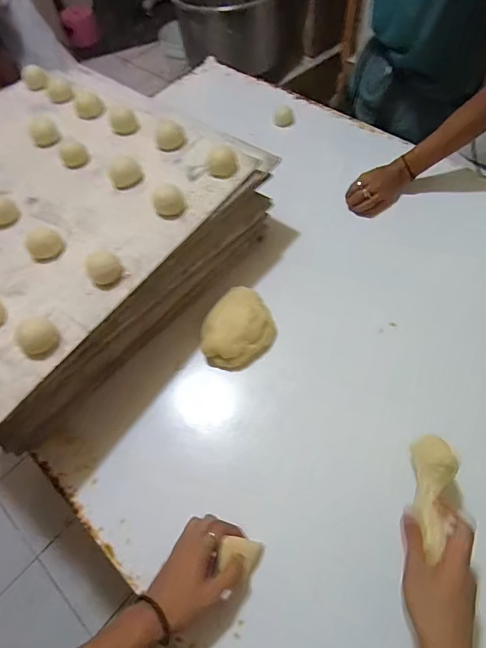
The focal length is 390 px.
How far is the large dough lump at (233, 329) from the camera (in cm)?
66.0
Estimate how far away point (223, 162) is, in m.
0.618
